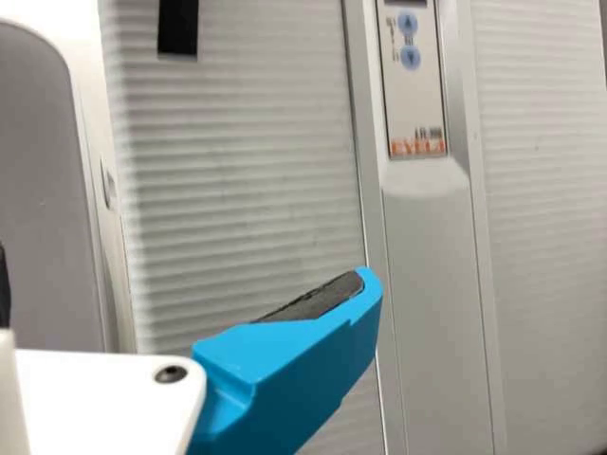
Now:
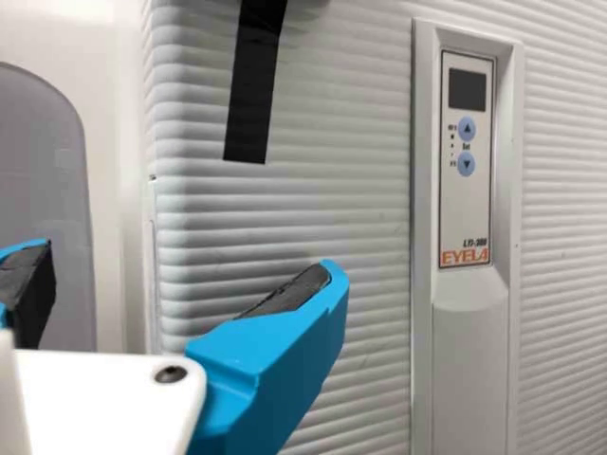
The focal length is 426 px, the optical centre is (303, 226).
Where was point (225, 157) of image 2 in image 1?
[159, 51]
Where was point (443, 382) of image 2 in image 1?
[403, 270]
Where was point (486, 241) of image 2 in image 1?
[441, 133]
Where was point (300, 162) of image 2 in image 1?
[233, 57]
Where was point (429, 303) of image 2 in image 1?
[379, 191]
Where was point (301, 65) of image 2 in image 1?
out of view
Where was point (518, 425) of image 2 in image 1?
[496, 319]
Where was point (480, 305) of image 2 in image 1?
[437, 194]
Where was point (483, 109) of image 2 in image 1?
[424, 2]
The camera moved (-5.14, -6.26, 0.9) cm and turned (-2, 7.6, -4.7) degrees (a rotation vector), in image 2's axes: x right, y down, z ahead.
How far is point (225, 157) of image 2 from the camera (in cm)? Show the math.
Match in image 1: (159, 51)
Lens distortion: small
With the camera's turn undone = (159, 51) rotated by (2, -7.6, 4.7) degrees = (107, 9)
Disparity in y = 9 - 157 = -148 px
Pixels from centre = 9 - 226 = -217 px
Depth = (focal length × move down - pixels from centre × move ahead) / disparity = (426 × (-6.26) - (-217) × 0.9) / (-148) = (-2666.76 - (-195.3)) / (-148) = -2471.46 / (-148) = 16.7 cm
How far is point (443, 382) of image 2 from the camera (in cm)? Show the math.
Match in image 1: (403, 270)
Lens distortion: small
With the camera's turn undone = (403, 270) rotated by (2, -7.6, 4.7) degrees = (341, 260)
Disparity in y = 260 - 382 = -122 px
Pixels from centre = 260 - 226 = 34 px
Depth = (focal length × move down - pixels from centre × move ahead) / disparity = (426 × (-6.26) - 34 × 0.9) / (-122) = (-2666.76 - 30.6) / (-122) = -2697.36 / (-122) = 22.1 cm
